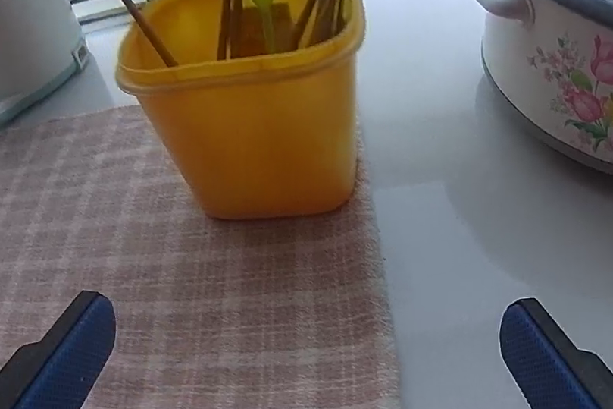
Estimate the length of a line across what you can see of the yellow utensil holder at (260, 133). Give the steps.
Actual span ~ 12.4 cm
Opposite edges: (137, 97), (355, 101)
Span in the image = sqrt((355 - 137)**2 + (101 - 97)**2) = 218 px
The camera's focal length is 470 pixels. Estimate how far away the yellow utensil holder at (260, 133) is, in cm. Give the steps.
Depth = focal length * actual span / span in the image = 470 * 12.4 / 218 = 26.7 cm
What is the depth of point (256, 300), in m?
0.291
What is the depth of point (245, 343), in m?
0.271
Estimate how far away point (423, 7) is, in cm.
52.3
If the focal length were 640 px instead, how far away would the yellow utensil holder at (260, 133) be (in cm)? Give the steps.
Depth = focal length * actual span / span in the image = 640 * 12.4 / 218 = 36.4 cm
